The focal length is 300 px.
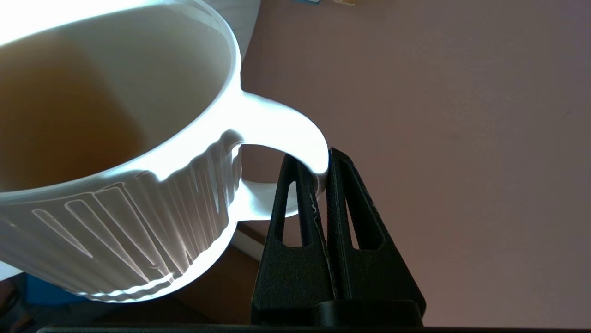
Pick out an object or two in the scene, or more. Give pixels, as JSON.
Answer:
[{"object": "ribbed white cup", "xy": [115, 175]}]

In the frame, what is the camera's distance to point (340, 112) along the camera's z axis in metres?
0.508

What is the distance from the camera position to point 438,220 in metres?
0.516

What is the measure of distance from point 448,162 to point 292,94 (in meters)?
0.282

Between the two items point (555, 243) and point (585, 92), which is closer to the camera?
point (585, 92)

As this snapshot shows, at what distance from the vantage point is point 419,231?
0.539m

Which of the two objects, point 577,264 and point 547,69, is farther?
point 577,264

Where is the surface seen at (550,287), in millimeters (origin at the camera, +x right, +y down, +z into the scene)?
(419, 193, 483)

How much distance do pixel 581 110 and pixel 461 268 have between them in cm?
30.7

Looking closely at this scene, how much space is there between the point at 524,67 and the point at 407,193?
0.802 ft

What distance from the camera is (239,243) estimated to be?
711 mm

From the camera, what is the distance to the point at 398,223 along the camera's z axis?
1.806 feet

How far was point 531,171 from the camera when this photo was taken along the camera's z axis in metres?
0.427

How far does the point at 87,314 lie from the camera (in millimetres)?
672

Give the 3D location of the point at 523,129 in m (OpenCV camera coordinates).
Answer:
(0.320, -0.056, 0.410)

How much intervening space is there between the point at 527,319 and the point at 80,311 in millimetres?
913

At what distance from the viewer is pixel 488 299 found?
53.8cm

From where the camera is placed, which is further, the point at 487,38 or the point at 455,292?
the point at 455,292
